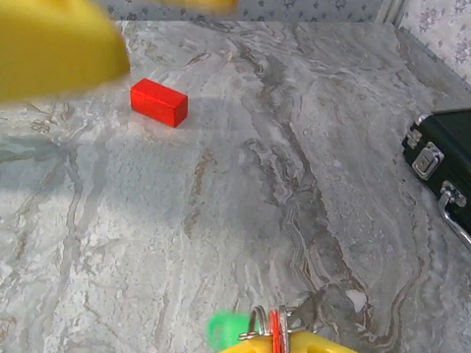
<question>Determine whether the red block is narrower than 2 cm. Yes or no?</question>
<answer>No</answer>
<question>Say the depth of the red block. Measure in cm. Tell me briefly.</question>
<answer>Along the camera's viewing axis, the red block is 42.9 cm out.</answer>
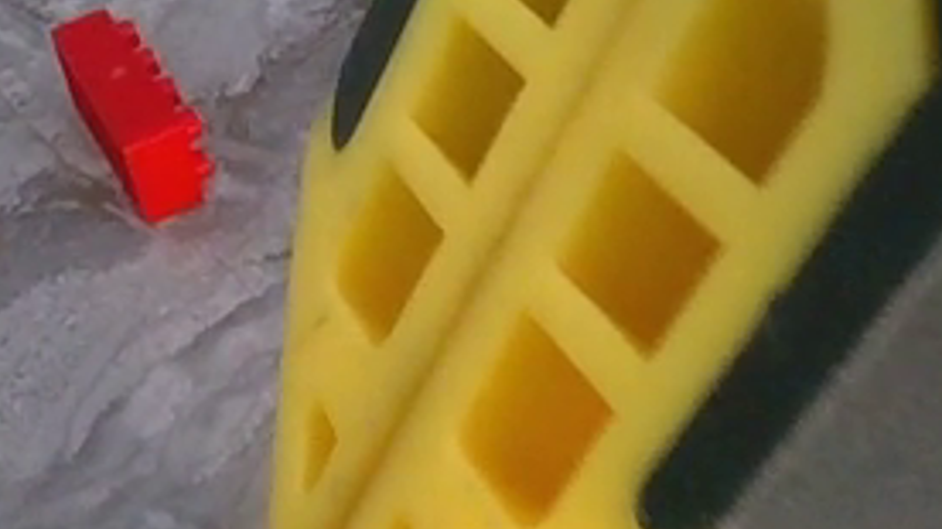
<question>Say the depth of the red block. Measure in cm. Tell me briefly.</question>
<answer>Along the camera's viewing axis, the red block is 38.0 cm out.</answer>
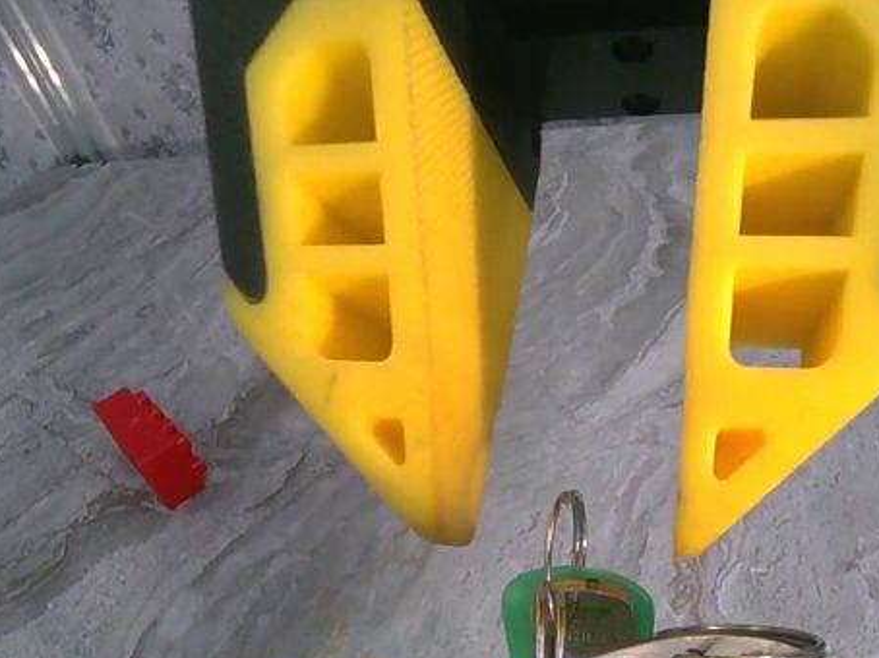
<question>Say the depth of the red block. Measure in cm. Tell me briefly.</question>
<answer>Along the camera's viewing axis, the red block is 34.8 cm out.</answer>
